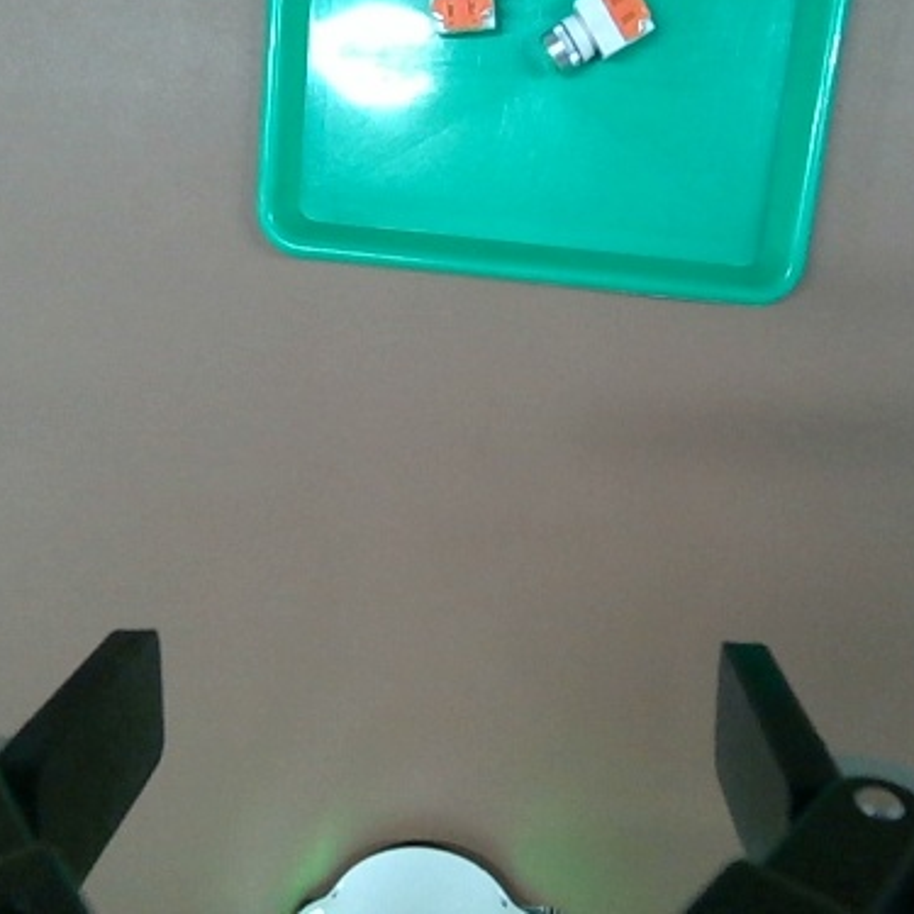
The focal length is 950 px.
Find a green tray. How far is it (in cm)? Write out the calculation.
Pixel: (651, 171)
Edges: (269, 34), (832, 89)
Span in pixels = √((832 - 269)² + (89 - 34)²) = 566 px
Physical span ≈ 33.4 cm
Depth = focal length × physical span / span in pixels = 950 × 33.4 / 566 = 56.1 cm
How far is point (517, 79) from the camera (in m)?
0.583
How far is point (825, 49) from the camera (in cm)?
54.9
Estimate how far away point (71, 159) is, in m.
0.601
